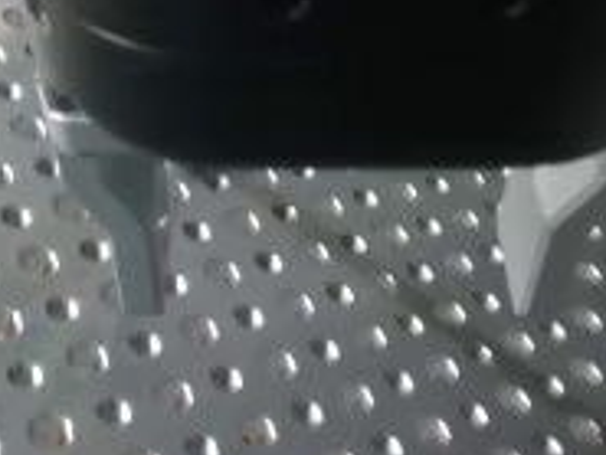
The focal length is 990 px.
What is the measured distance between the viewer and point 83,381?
0.21m

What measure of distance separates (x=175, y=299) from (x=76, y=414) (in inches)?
1.58

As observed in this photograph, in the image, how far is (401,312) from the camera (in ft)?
0.84

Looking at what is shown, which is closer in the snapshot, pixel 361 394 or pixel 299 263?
pixel 361 394

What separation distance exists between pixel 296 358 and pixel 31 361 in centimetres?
6.2

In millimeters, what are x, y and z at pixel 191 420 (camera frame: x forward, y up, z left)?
(213, -42, 24)

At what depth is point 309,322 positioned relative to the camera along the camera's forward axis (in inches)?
9.59

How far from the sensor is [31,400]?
20.2 centimetres

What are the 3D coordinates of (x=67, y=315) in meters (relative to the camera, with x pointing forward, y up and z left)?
(0.219, -0.020, 0.052)

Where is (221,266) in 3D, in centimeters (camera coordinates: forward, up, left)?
(24.7, -1.0, 2.0)

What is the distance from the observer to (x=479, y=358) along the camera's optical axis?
0.854 ft

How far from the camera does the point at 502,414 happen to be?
247 millimetres

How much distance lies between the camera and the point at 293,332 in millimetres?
239

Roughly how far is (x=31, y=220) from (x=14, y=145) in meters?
0.03

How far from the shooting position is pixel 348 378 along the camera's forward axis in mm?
237

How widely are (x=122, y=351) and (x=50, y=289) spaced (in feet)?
0.07

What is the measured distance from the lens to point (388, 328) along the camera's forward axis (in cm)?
25.2

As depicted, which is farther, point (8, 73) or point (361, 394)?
point (8, 73)

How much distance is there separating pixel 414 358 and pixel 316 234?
0.140ft

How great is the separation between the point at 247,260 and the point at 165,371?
43 mm
